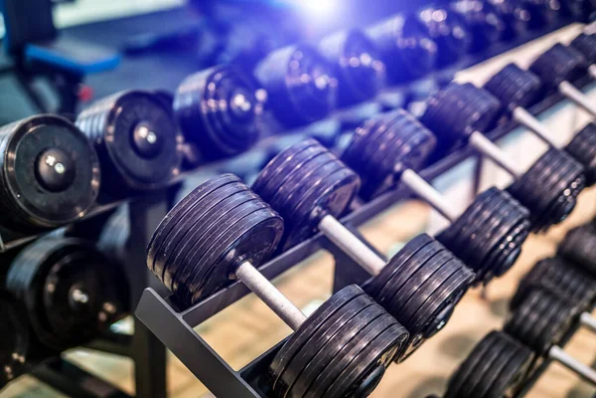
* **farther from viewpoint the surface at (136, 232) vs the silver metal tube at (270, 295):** the surface at (136, 232)
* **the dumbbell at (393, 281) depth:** 4.0ft
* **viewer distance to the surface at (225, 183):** 3.9ft
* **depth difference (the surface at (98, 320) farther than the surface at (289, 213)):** 0.7ft
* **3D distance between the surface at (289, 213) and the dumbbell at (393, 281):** 0.6ft
